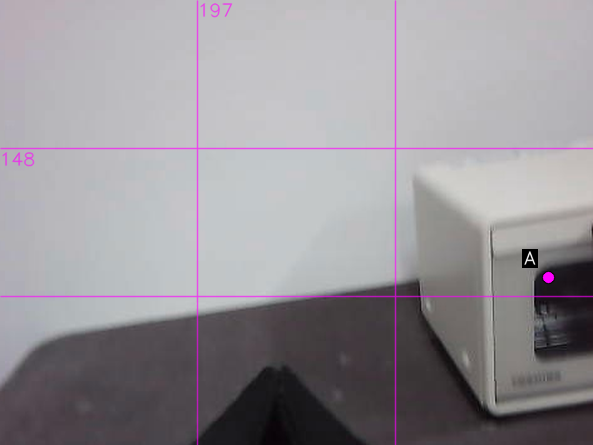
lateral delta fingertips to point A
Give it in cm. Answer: 21.3 centimeters right
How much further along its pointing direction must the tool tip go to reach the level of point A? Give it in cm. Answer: approximately 31.3 centimeters
